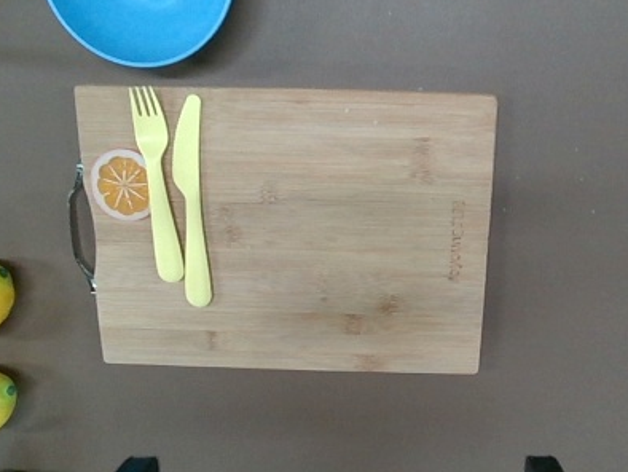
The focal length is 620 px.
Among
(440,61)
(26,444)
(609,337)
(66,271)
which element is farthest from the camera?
(26,444)

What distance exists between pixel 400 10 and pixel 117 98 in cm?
23.0

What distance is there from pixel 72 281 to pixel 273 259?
0.18m

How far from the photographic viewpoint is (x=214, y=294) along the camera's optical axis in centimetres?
53.3

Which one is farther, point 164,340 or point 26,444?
point 26,444

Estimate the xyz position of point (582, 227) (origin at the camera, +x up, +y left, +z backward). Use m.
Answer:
(0.007, -0.224, -0.493)

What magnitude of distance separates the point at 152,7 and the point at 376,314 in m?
0.30

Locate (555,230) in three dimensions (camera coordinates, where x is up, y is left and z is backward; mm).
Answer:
(5, -201, -497)

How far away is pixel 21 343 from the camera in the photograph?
22.80 inches

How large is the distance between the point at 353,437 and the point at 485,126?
304mm

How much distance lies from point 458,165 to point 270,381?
255 millimetres

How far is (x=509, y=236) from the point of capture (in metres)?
0.50

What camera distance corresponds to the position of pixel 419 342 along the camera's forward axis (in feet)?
1.72

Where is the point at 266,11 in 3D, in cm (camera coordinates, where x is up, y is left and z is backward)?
(17.2, 3.5, -48.0)

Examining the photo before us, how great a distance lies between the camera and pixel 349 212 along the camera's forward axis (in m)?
0.50

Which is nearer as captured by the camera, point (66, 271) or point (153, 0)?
point (153, 0)

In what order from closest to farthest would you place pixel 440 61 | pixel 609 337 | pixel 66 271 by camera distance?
pixel 440 61
pixel 609 337
pixel 66 271

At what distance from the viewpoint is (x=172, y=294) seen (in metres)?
0.54

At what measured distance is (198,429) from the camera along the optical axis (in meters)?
0.58

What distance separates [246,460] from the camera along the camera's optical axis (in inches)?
23.09

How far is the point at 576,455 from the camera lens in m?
0.55

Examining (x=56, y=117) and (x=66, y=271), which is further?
(x=66, y=271)

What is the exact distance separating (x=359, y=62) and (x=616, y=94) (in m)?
0.20
